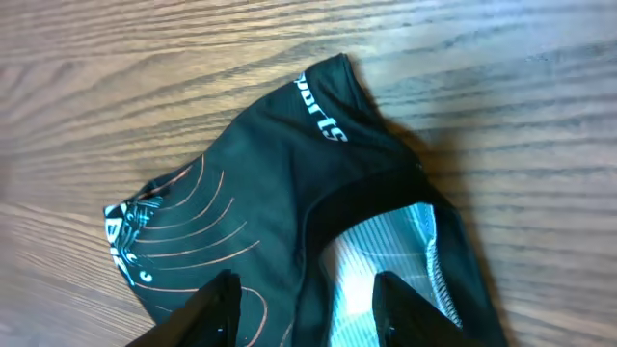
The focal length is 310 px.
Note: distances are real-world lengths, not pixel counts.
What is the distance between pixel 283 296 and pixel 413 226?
0.279ft

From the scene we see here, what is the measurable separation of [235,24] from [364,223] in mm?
123

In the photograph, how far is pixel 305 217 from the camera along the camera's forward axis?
167 mm

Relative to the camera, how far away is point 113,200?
235 millimetres

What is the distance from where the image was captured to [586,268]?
129mm

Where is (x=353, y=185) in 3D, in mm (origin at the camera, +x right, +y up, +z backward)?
(24, -7, -156)

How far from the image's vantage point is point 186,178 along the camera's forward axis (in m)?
0.20

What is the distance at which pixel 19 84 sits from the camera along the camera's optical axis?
0.24 metres

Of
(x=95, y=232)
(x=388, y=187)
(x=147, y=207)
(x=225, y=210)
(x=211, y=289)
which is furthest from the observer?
(x=95, y=232)

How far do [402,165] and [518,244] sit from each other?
0.199ft

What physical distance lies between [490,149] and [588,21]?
54mm

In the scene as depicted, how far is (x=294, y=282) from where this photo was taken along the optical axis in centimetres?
17.8

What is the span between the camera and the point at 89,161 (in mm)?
234

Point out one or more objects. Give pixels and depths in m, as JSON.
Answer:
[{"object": "jersey", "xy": [270, 193], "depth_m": 0.174}]

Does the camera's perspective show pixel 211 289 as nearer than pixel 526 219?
Yes

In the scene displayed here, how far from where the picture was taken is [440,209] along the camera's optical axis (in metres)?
0.14

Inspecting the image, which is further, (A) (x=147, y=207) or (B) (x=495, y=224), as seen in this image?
(A) (x=147, y=207)

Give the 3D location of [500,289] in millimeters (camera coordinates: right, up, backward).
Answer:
(91, -55, -144)
